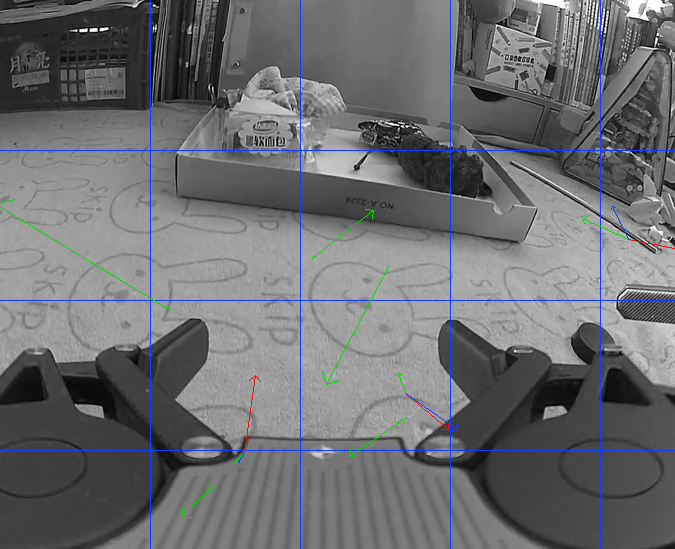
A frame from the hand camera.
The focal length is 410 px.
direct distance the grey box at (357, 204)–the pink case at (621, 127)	47.5 cm
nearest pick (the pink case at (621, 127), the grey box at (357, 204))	The grey box
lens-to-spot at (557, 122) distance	59.5 cm
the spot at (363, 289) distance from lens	25.1 cm
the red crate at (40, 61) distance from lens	38.5 cm
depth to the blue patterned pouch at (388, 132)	42.2 cm
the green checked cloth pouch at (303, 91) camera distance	40.4 cm
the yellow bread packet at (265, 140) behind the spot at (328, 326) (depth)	8.5 cm
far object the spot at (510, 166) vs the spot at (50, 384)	The spot at (510, 166)
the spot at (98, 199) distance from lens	27.4 cm
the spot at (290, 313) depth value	22.4 cm
